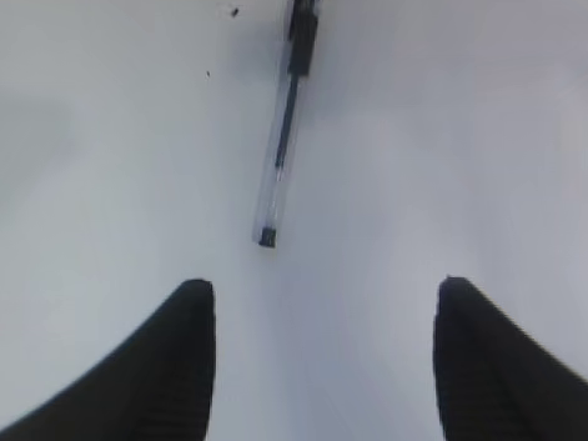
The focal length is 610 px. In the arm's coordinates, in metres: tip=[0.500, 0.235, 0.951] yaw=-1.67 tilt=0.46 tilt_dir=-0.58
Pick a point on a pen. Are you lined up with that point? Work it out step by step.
Pen: at (305, 15)
Going straight down, the gripper lands at: (239, 239)
Offset right in the picture ≈ 0.030 m
Offset up in the picture ≈ 0.108 m
Picture right, in the arm's axes = (cos(yaw), sin(yaw)) = (cos(-1.67), sin(-1.67)) = (-0.099, -0.995)
Picture up, in the arm's axes = (-sin(yaw), cos(yaw)) = (0.995, -0.099)
Move = offset right × picture right + offset up × picture up = 0.030 × (-0.099, -0.995) + 0.108 × (0.995, -0.099) = (0.104, -0.041) m
Target = tip + move = (0.500, 0.235) + (0.104, -0.041) = (0.604, 0.194) m
Length of the move = √(0.104² + (-0.041)²) = 0.112 m
Lined up (within 0.02 m)? 0.112 ≥ 0.02, so no
